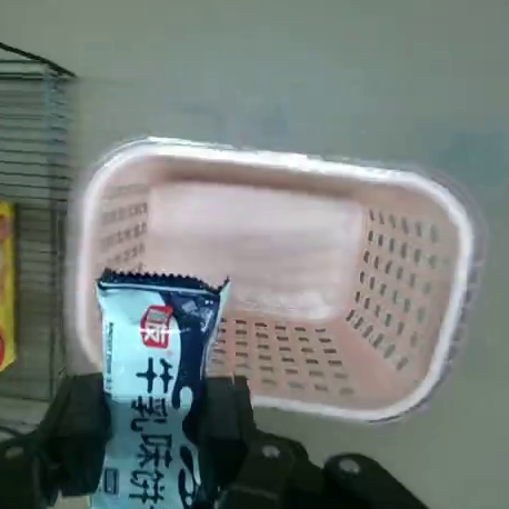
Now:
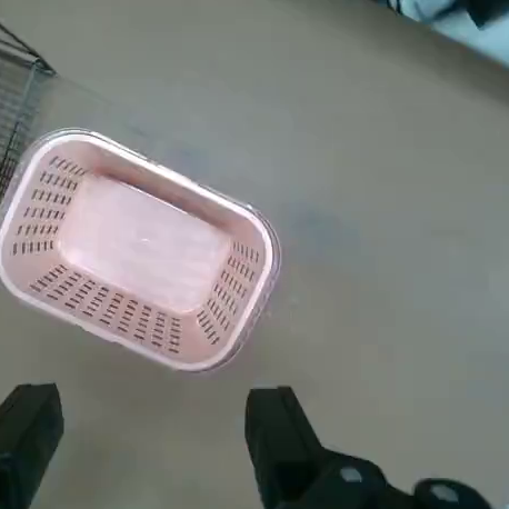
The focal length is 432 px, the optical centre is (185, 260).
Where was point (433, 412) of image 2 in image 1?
out of view
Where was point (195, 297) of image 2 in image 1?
[335, 296]
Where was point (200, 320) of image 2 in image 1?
[356, 326]
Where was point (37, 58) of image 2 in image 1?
[45, 65]
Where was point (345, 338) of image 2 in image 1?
out of view
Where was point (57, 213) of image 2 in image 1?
[135, 250]
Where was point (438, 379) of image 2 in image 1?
out of view
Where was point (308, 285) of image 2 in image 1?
[485, 233]
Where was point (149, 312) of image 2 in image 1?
[285, 334]
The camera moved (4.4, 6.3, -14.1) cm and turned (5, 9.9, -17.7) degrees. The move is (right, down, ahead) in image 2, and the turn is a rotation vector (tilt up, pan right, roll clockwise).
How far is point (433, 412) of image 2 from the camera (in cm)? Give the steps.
Same point in image 1: out of view, so can't triangulate
Estimated depth ≈ 67.4 cm
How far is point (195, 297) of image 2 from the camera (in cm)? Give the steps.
Same point in image 1: (335, 296)
Lens distortion: small
Corrected for the turn = (335, 296) rotated by (-5, -9.9, 17.7) degrees = (235, 363)
Parallax in y = 363 − 297 = 66 px
Pixels from centre = 363 − 260 = 103 px
Depth = (focal length × move down − pixels from centre × move ahead) ÷ parallax = (432 × 6.3 − 103 × (-14.1)) ÷ 66 = (2721.6 − (-1452.3)) ÷ 66 = 4173.9 ÷ 66 = 63.2 cm
